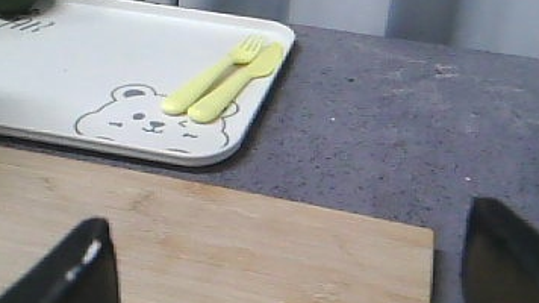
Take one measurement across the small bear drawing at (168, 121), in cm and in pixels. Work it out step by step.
Physical span: about 10.3 cm
Endpoints: (98, 107), (225, 133)
Span in pixels = sqrt((225 - 98)^2 + (133 - 107)^2) = 130 px
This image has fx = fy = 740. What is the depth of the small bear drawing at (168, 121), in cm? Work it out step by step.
Distance = focal length * physical span / span in pixels = 740 * 10.3 / 130 = 58.6 cm
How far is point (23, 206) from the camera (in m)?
0.433
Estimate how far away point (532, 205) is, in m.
0.501
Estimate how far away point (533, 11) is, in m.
0.747
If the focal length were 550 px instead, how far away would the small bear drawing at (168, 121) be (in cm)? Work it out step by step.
Distance = focal length * physical span / span in pixels = 550 * 10.3 / 130 = 43.6 cm
